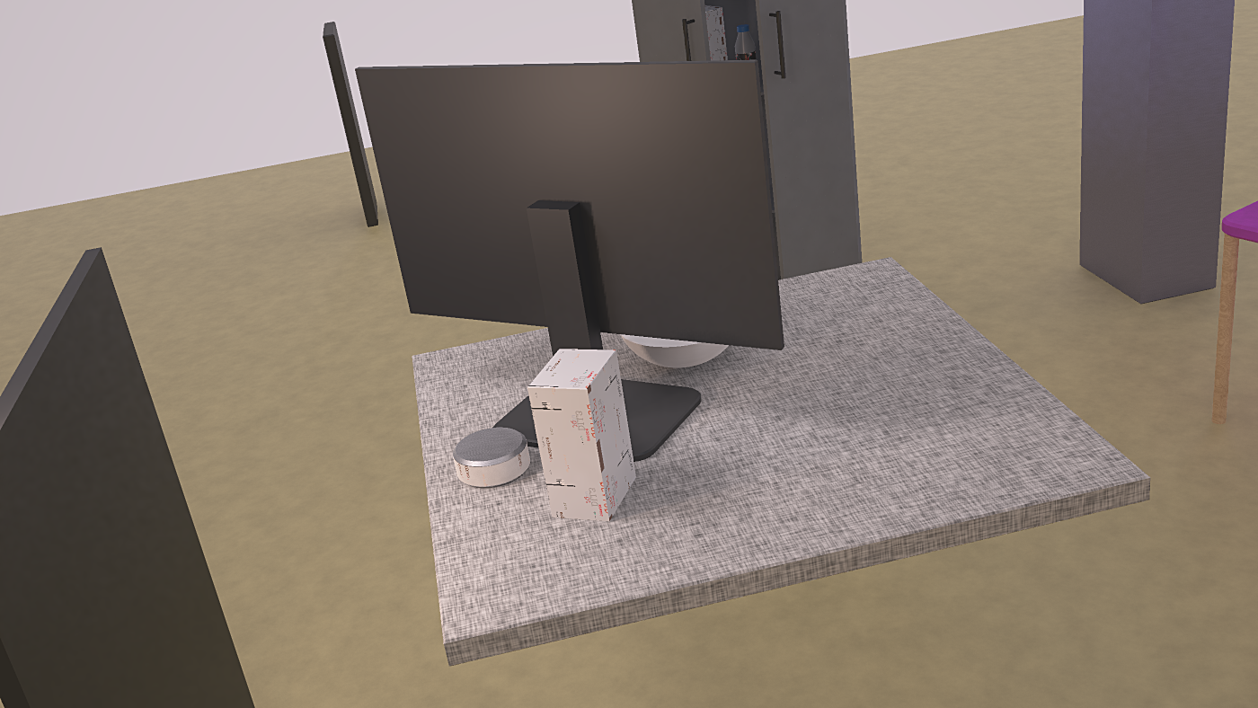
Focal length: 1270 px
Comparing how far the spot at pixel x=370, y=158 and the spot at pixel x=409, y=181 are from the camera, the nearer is the spot at pixel x=409, y=181.
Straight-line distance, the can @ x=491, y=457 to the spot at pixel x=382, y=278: 2.9 m.
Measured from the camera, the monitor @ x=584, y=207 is 1.4 m away.
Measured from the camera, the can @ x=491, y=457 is 1.4 m away.
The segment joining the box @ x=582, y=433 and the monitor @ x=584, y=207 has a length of 0.3 m.
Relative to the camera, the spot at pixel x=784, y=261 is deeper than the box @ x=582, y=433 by 1.9 m.
